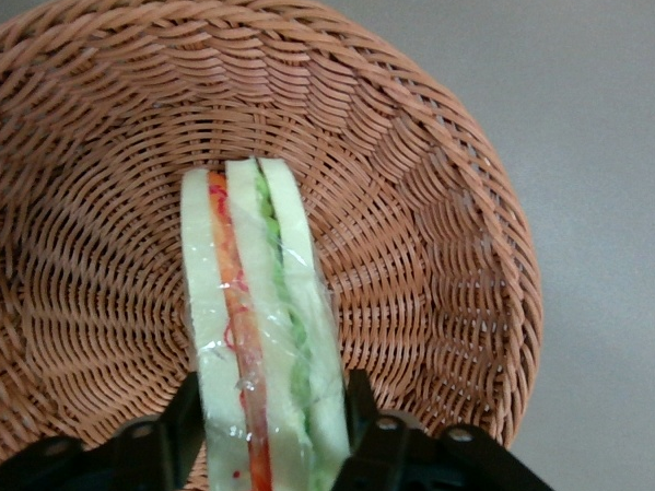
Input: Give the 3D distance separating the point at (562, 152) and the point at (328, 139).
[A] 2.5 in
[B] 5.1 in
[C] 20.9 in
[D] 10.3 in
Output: [B]
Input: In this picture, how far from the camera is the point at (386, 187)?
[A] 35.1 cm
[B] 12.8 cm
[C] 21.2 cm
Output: [C]
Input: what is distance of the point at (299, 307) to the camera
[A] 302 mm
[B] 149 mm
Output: [B]
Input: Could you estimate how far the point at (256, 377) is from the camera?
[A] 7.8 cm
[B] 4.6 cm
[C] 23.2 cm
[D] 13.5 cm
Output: [D]
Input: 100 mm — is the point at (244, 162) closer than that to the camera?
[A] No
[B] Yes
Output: [A]
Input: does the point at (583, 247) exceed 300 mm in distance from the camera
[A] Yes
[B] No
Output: [B]
